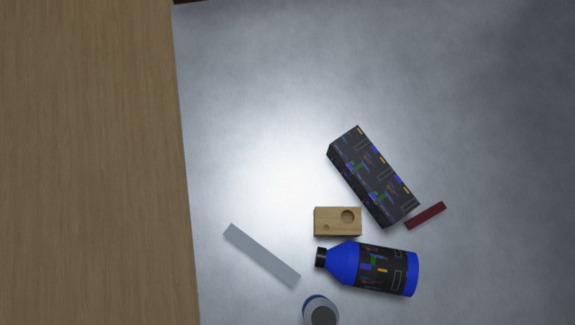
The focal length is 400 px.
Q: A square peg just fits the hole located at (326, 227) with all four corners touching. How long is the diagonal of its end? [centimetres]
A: roughly 0.9 centimetres
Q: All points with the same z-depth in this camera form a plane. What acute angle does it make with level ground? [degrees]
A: roughly 15 degrees
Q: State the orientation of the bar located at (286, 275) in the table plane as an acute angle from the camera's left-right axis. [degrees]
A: roughly 36 degrees
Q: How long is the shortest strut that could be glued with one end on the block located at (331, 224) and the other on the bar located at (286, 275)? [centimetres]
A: roughly 5.8 centimetres
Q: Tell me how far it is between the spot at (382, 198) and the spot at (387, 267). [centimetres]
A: roughly 9.7 centimetres
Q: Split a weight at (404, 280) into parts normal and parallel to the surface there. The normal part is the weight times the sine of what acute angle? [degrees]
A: roughly 70 degrees
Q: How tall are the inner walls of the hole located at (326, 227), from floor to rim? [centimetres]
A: roughly 0.6 centimetres
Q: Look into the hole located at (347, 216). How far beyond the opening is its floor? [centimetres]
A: roughly 1.8 centimetres
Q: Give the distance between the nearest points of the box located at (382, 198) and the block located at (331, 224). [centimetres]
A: roughly 1.5 centimetres
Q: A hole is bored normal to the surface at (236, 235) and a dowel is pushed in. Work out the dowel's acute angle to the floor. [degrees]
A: roughly 90 degrees
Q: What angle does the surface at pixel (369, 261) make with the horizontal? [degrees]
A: roughly 10 degrees
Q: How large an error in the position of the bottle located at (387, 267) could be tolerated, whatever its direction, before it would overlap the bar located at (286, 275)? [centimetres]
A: roughly 2.4 centimetres
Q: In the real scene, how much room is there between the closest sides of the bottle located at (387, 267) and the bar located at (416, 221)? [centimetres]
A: roughly 3.6 centimetres
